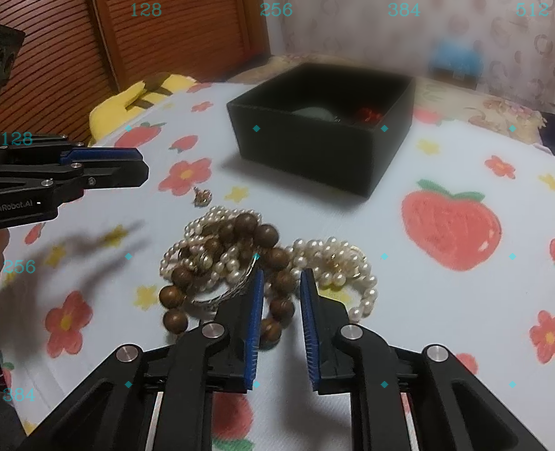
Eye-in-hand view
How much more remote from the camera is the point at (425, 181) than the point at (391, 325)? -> 68 mm
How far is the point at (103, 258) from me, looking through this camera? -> 193 mm
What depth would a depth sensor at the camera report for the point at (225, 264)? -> 155 mm
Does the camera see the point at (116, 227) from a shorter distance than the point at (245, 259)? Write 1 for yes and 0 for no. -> 0
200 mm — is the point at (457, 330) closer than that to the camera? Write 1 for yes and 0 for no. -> 1
